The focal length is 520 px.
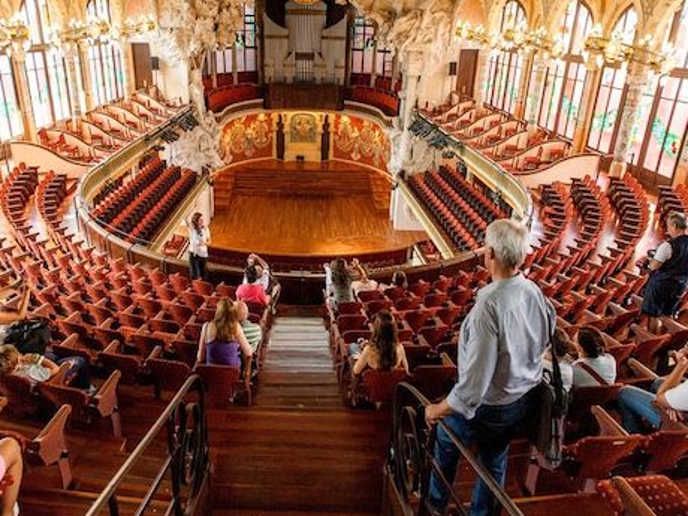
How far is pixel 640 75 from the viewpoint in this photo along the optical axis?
12.8 m

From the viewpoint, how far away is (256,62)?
22.8 meters

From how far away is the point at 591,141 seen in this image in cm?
1809

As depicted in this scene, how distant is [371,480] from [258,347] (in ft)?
6.10

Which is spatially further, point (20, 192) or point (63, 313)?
point (20, 192)

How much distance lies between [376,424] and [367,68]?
21.7m

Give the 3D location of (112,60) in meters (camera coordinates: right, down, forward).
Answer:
(-10.40, -8.88, 21.70)

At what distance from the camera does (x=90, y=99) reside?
17.7 metres

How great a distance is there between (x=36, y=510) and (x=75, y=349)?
1659 millimetres

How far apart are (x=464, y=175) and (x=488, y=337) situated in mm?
16297

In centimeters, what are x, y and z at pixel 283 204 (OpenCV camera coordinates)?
(-255, -225, 2107)

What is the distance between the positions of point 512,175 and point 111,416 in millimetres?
11731

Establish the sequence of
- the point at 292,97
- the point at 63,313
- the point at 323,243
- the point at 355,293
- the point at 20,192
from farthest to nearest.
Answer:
the point at 292,97
the point at 323,243
the point at 20,192
the point at 355,293
the point at 63,313

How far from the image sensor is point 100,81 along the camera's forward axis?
2069 cm

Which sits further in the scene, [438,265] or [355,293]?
[438,265]

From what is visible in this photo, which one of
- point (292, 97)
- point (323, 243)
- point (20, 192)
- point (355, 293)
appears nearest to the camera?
point (355, 293)

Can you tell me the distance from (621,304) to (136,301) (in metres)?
6.16

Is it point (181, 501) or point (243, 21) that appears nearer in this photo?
point (181, 501)

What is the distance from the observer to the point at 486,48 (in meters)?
18.4

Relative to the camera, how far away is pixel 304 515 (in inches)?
132

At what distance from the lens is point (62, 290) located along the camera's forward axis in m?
6.55

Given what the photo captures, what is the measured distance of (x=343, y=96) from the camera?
75.6ft

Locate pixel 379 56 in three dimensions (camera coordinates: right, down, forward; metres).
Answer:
(1.55, -9.14, 22.90)
